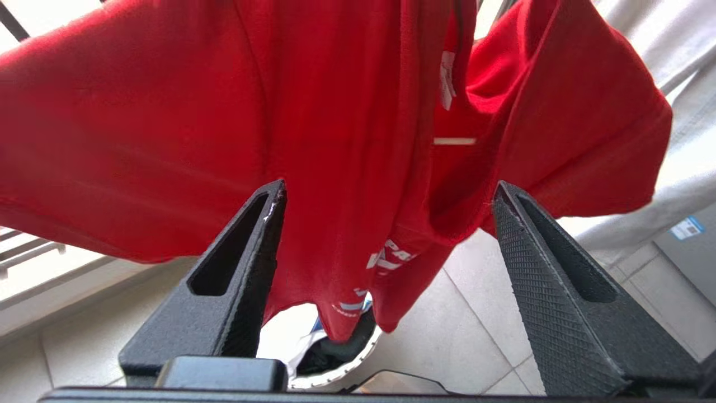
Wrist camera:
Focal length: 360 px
[request] depth of the tiled floor near <503, 313>
No need to be exact. Tell me briefly.
[reply] The tiled floor near <503, 313> sits about 128 cm away.
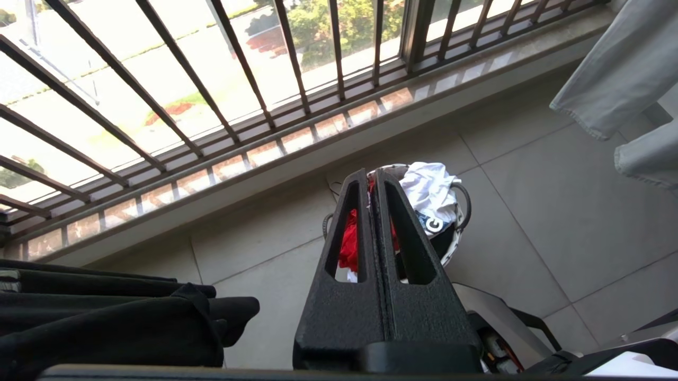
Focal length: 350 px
[request] depth of the point at <259, 355>
No need to be exact. Tell me briefly.
[reply] The point at <259, 355> sits about 129 cm away.
